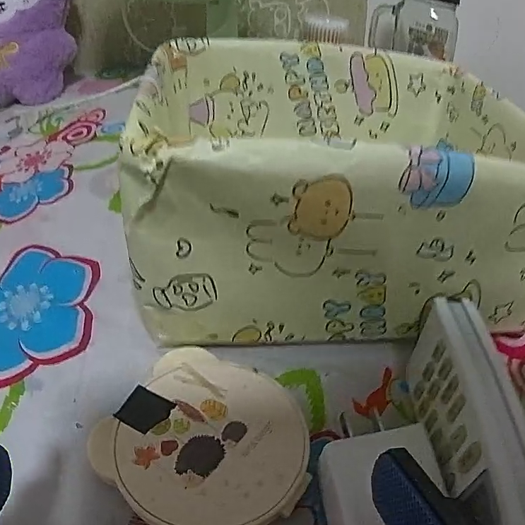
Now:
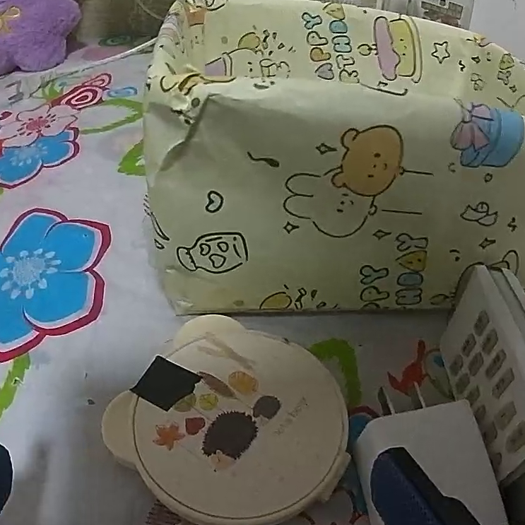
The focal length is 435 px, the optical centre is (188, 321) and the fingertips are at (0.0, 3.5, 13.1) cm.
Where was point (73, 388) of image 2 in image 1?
[63, 413]
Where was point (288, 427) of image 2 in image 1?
[253, 449]
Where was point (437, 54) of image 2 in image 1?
[413, 86]
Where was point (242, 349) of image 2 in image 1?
[214, 378]
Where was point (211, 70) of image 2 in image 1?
[194, 113]
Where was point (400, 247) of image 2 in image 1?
[360, 283]
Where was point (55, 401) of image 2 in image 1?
[47, 424]
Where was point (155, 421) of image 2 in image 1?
[134, 443]
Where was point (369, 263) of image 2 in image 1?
[331, 299]
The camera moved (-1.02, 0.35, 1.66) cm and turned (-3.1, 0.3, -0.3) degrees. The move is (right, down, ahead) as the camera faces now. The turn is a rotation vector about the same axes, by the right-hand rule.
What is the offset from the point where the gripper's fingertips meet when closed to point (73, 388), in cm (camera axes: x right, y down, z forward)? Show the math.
Match in image 1: (63, 413)
Lens distortion: too large to triangulate
Estimated depth: about 16.1 cm
Right of the camera: about -4.4 cm
Down from the camera: about 2.6 cm
From the fingertips = (right, down, depth) - fingertips = (-4.4, 2.6, 16.1) - (0.0, 3.5, 13.1) = (-4.4, -0.9, 3.0) cm
Would the fingertips close on that exact spot? no
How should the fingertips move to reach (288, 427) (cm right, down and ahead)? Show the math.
Match in image 1: (253, 449)
Lens distortion: small
Without the rotation = (253, 449) rotated by (3.1, -0.3, 0.3) degrees = (249, 424)
Disparity in x = 249 - 288 = -39 px
Pixels from centre = 249 - 188 = 61 px
Depth = (focal length * move right - pixels from centre * move ahead) / disparity = (435 * (-1.02) - 61 * 1.66) / (-39) = (-443.7 - 101.26) / (-39) = -544.96 / (-39) = 14.0 cm
Right of the camera = (x - centre x) * depth / focal length = (288 - 188) * 14.0 / 435 = 3.2 cm
Down from the camera = (y - centre y) * depth / focal length = (427 - 321) * 14.0 / 435 = 3.4 cm
From the fingertips = (right, down, depth) - fingertips = (3.2, 3.4, 14.0) - (0.0, 3.5, 13.1) = (3.2, -0.1, 0.9) cm
Would the fingertips close on that exact spot? maybe
